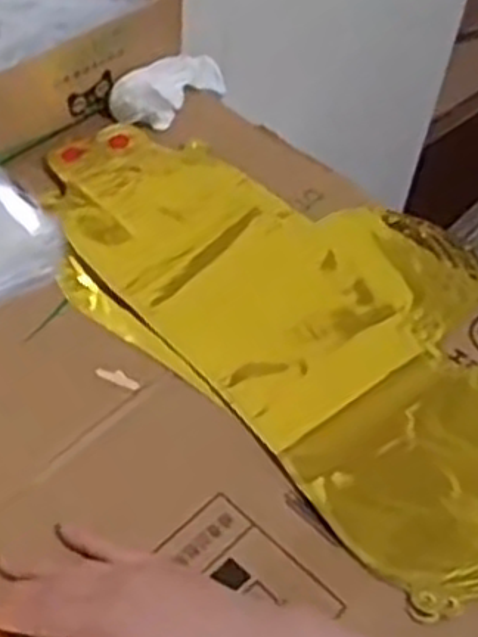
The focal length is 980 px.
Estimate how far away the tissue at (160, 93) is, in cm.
72.8
